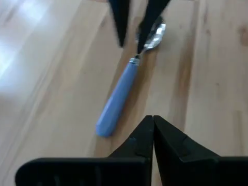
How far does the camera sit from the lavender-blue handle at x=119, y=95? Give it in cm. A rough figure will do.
18 cm

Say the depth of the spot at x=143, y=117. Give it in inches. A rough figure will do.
7 in

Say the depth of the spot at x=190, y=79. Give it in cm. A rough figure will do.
19 cm

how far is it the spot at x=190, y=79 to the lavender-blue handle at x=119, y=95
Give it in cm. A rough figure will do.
8 cm

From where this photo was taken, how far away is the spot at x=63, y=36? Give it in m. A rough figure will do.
0.24 m

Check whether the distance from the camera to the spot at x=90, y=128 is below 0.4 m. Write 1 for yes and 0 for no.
1

